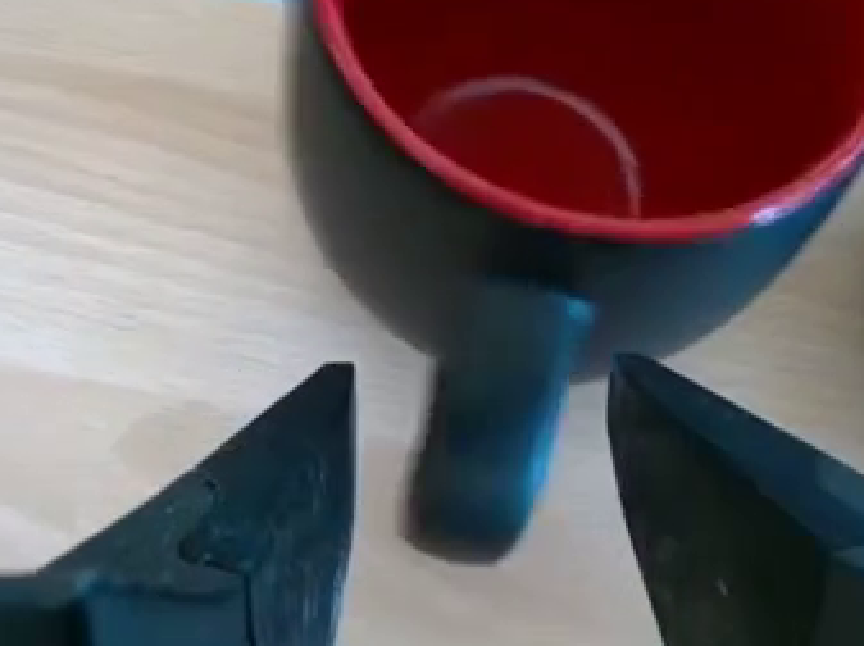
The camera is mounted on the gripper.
If the camera were focused on the red-lined dark ceramic mug at column 606, row 16, would switching to the handle at column 511, row 360 mean focusing farther away? Format: JSON
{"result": "no"}
If a radar at the camera scanned the scene, which of the handle at column 511, row 360 or the red-lined dark ceramic mug at column 606, row 16 would give the longer echo delay? Format: JSON
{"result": "the red-lined dark ceramic mug"}
